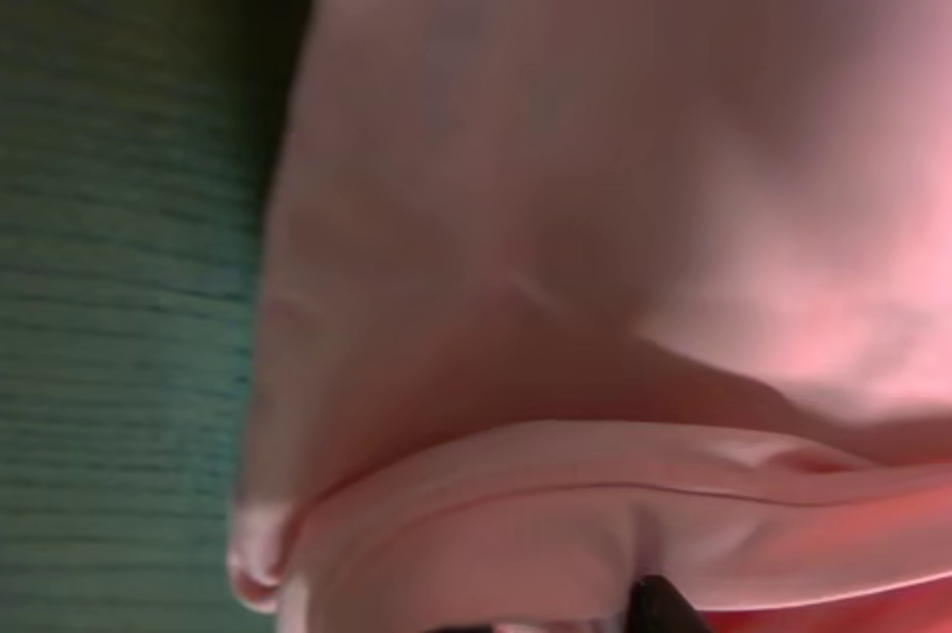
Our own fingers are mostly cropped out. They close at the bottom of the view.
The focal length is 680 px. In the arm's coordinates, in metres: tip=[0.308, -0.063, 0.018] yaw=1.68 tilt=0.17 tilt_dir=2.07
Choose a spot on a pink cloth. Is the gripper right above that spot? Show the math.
Pink cloth: pixel (744, 282)
Going straight down, the gripper lands at: (531, 496)
Gap right in the picture ≈ 0.036 m
Gap up in the picture ≈ 0.039 m
Picture right, in the arm's axes = (cos(yaw), sin(yaw)) = (cos(1.68), sin(1.68)) = (-0.109, 0.994)
Picture up, in the arm's axes = (-sin(yaw), cos(yaw)) = (-0.994, -0.109)
Move = gap right × picture right + gap up × picture up = 0.036 × (-0.109, 0.994) + 0.039 × (-0.994, -0.109) = (-0.043, 0.032) m
New position = tip + move = (0.308, -0.063) + (-0.043, 0.032) = (0.265, -0.031) m
Distance to move = √((-0.043)² + 0.032²) = 0.054 m
Lined up (within 0.02 m)? 0.054 ≥ 0.02, so no
